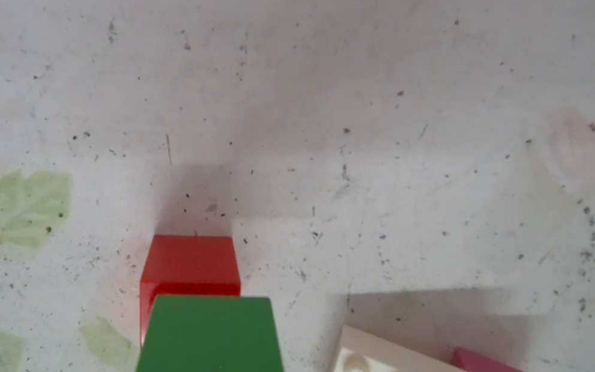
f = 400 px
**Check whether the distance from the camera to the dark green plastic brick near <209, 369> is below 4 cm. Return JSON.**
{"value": false}

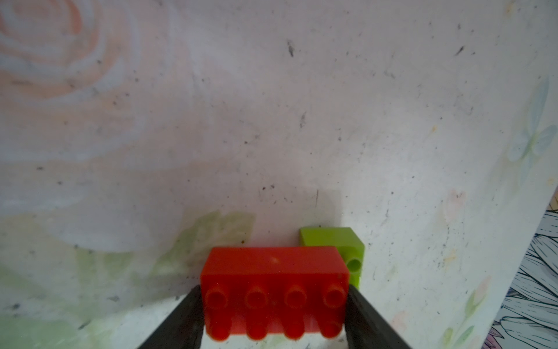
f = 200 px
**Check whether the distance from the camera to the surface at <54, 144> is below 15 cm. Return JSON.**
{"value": true}

